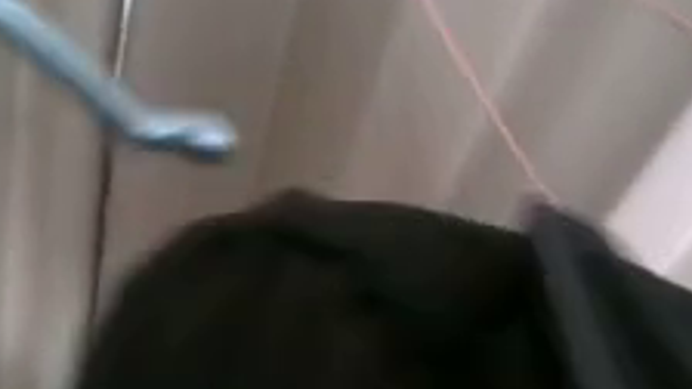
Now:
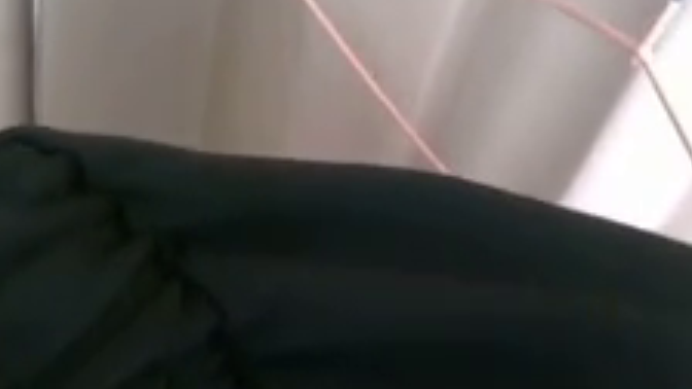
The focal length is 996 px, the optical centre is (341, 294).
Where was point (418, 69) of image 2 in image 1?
[492, 60]
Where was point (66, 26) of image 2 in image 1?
out of view
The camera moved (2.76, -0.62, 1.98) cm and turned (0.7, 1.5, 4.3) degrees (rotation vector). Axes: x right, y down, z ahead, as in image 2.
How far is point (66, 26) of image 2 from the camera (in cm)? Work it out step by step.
Same point in image 1: out of view, so can't triangulate
Depth ~ 75.0 cm
